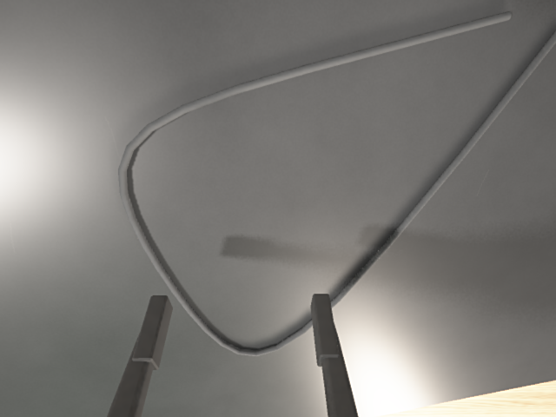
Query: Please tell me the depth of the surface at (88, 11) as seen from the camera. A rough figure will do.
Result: Relative to the camera, the surface at (88, 11) sits at a depth of 0.10 m.
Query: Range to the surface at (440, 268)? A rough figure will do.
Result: Along the camera's viewing axis, the surface at (440, 268) is 0.17 m out.
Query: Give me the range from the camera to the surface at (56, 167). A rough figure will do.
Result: Looking through the camera, the surface at (56, 167) is about 0.12 m away.
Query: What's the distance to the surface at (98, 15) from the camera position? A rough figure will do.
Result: The estimated depth of the surface at (98, 15) from the camera is 0.10 m.
